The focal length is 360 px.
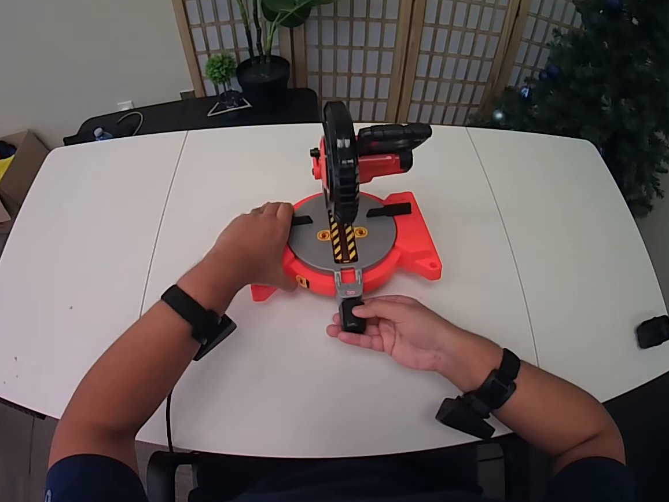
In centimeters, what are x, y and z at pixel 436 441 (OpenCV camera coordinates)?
(13.3, 24.1, 39.2)

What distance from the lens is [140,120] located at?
1.120 m

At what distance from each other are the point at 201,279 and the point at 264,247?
87 millimetres

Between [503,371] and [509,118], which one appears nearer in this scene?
[503,371]

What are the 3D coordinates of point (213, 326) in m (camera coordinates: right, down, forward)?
(-0.130, 0.083, 0.364)

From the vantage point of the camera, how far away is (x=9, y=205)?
112.2 centimetres

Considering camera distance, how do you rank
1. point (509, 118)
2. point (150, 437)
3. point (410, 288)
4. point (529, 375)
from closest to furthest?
point (529, 375) → point (150, 437) → point (410, 288) → point (509, 118)

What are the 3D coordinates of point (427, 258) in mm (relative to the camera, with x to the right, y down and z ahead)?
(127, 11, 472)

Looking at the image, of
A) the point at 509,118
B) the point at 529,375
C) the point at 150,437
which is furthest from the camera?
the point at 509,118

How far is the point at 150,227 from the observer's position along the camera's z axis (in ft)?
1.785

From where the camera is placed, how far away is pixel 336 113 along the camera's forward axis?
0.349 meters

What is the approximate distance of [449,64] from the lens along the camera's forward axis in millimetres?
1169

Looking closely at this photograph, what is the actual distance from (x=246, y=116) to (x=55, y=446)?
108.0cm

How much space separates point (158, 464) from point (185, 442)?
0.100 metres

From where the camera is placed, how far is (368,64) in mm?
1165

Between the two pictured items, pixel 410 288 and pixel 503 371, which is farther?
pixel 410 288

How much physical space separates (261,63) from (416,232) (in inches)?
34.13

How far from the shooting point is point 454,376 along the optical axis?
0.363 m

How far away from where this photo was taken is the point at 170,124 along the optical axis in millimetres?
1076

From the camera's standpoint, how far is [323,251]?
18.34 inches

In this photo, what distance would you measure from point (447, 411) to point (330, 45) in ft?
3.887

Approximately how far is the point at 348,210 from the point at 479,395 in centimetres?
25.4

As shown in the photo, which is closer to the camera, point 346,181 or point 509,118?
point 346,181
